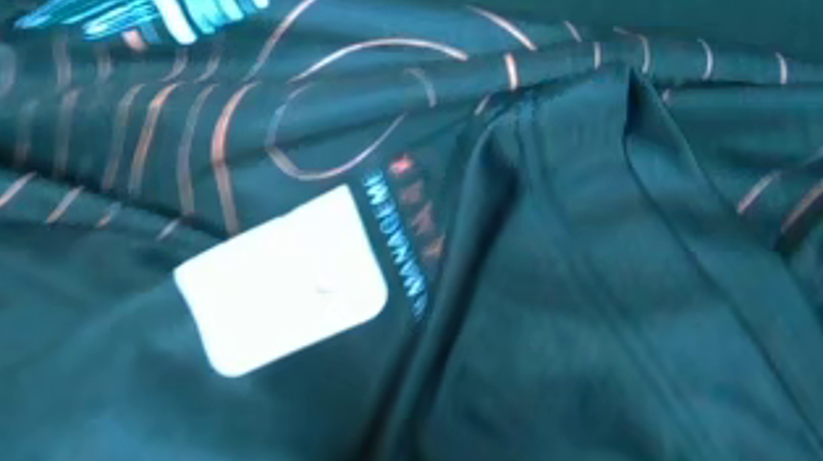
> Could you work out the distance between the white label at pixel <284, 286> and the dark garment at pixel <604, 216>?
6.3 cm
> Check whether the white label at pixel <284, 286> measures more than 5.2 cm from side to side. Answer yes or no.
No
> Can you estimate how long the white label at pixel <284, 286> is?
3.8 cm
